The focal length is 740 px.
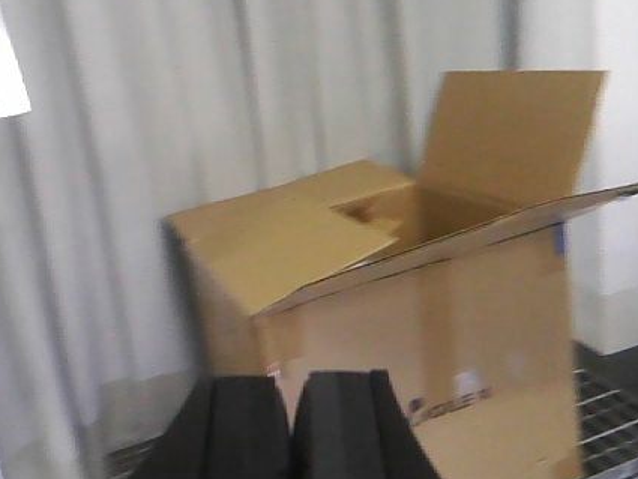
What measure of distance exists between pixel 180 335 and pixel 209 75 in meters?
0.564

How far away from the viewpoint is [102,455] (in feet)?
5.122

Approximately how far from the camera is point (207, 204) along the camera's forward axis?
1.556 m

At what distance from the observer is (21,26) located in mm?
1320

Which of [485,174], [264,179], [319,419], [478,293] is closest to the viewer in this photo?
[319,419]

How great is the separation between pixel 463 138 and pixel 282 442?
4.321 feet

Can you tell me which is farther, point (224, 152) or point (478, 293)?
point (224, 152)

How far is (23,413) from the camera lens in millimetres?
1414

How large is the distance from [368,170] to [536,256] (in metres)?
0.586

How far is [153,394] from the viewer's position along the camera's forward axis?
1.645 meters

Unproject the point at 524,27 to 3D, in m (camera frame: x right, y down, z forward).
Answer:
(0.436, -0.450, 1.600)

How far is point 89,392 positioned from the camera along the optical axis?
4.994 ft

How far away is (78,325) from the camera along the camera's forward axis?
4.876ft

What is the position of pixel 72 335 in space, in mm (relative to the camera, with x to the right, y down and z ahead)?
(-493, 193, 1476)

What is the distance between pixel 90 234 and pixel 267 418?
57.30 inches

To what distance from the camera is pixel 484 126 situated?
4.316 ft

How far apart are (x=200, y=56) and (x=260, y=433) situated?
146.3 centimetres

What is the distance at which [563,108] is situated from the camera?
3.736 ft

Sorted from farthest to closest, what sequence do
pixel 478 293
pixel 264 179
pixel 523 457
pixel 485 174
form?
pixel 264 179
pixel 485 174
pixel 523 457
pixel 478 293

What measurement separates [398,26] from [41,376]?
0.985 meters

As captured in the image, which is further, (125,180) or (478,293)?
(125,180)

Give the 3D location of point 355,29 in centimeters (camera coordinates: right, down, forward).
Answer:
(7.6, -44.3, 156.5)

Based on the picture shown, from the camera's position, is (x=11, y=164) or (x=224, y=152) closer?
(x=11, y=164)
